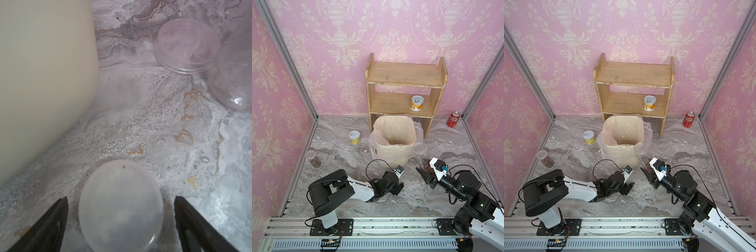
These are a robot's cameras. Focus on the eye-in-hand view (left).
fingers to the loose lid at column 121, row 205 how far
(Unit: inches) Leave out the unit. 0.3
